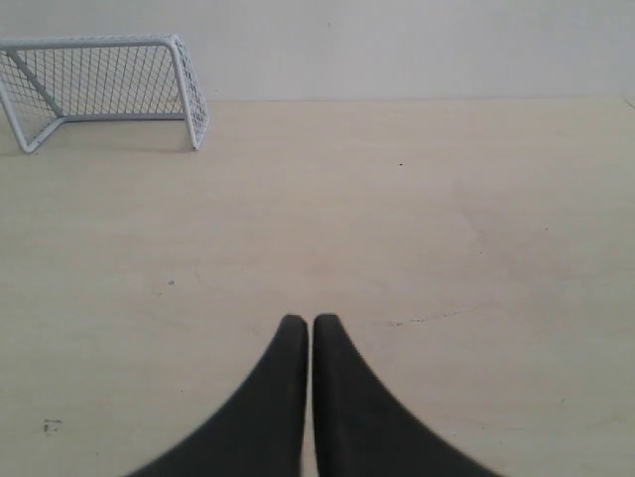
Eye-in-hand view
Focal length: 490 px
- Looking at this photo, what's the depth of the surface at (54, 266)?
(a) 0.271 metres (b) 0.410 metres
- b
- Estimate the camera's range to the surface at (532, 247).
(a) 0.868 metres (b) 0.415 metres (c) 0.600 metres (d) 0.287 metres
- b
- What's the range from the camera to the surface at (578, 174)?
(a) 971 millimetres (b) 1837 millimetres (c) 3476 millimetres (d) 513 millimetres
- d
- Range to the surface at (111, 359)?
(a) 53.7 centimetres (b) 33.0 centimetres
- b
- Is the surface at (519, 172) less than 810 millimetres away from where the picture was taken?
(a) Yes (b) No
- a
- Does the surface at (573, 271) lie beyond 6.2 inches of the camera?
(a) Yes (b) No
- a
